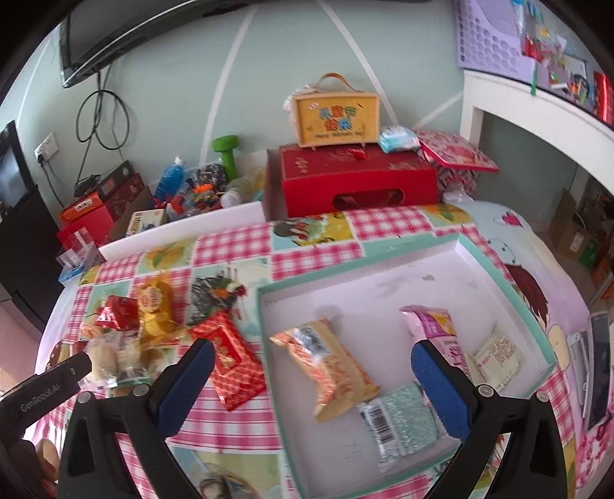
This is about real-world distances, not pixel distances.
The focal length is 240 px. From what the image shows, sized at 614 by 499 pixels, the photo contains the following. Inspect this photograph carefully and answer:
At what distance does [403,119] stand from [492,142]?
15.93 inches

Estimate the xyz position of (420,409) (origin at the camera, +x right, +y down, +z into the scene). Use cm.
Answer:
(9.1, 11.6, 15.7)

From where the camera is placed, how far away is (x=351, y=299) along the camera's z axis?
0.27 meters

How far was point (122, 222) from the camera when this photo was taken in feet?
1.55

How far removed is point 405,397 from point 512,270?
0.870ft

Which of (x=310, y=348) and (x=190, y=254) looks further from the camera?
(x=190, y=254)

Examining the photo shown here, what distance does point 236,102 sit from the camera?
483 mm

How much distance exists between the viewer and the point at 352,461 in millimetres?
154

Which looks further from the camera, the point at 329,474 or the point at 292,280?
the point at 292,280

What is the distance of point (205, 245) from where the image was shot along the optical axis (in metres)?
0.35

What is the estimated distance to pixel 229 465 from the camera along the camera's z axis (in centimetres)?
15.7

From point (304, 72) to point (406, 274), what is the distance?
0.55 meters

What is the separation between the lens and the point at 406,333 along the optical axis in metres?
0.23

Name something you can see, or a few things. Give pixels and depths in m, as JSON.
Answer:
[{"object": "white sachet", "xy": [497, 359], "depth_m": 0.172}, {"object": "pink packet", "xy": [434, 326], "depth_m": 0.192}, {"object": "orange packet", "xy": [330, 365], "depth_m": 0.182}, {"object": "pale green packet", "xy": [403, 420], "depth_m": 0.153}, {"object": "red box", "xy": [357, 184], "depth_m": 0.433}, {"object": "teal-rimmed tray", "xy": [385, 257], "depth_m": 0.287}]

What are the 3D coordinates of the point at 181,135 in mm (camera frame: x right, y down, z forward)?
(-367, -384, 514)

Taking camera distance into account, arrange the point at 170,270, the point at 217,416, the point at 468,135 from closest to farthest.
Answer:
the point at 217,416 < the point at 170,270 < the point at 468,135

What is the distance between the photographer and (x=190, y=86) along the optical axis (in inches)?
16.48

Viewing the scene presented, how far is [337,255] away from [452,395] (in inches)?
10.38
